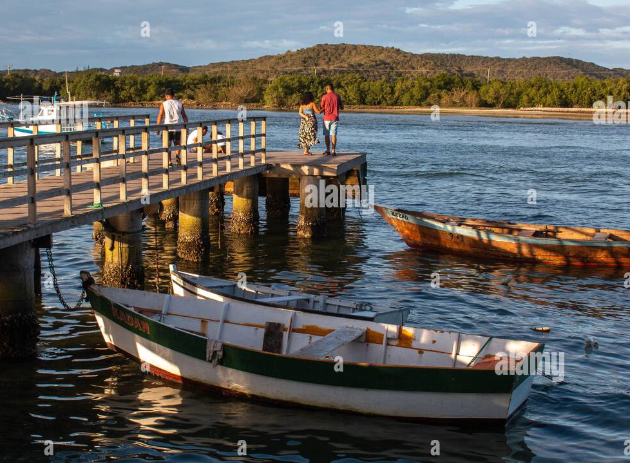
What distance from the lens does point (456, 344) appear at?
37.0 feet

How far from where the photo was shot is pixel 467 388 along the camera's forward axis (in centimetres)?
1043

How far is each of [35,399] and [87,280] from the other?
7.89 feet

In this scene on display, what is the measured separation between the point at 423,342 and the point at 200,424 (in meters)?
3.25

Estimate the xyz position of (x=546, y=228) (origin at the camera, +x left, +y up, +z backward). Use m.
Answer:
(-6.39, 0.07, -22.57)

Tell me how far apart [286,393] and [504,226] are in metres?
13.1

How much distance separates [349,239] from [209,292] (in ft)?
38.5

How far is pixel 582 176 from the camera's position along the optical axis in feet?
152

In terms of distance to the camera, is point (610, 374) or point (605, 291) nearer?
point (610, 374)

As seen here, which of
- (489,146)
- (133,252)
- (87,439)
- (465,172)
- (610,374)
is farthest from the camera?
(489,146)

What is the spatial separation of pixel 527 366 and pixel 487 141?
6735 centimetres

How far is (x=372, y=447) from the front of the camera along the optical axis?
1036cm

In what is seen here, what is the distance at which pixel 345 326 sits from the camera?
12148 millimetres

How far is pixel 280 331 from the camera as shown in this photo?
12.4 m

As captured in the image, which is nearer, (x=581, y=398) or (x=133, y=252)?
(x=581, y=398)

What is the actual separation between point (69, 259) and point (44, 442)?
11.5 m

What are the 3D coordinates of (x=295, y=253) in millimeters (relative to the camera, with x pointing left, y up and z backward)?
(514, -595, -22435)

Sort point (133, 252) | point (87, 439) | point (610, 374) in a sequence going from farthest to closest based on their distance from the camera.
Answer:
point (133, 252) → point (610, 374) → point (87, 439)

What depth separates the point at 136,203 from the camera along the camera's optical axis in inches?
612

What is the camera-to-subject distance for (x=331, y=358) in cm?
1119

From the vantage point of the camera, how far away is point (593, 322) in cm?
1641

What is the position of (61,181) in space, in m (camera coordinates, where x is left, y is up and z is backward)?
(5.53, 1.08, -18.18)

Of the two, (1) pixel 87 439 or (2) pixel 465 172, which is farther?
(2) pixel 465 172
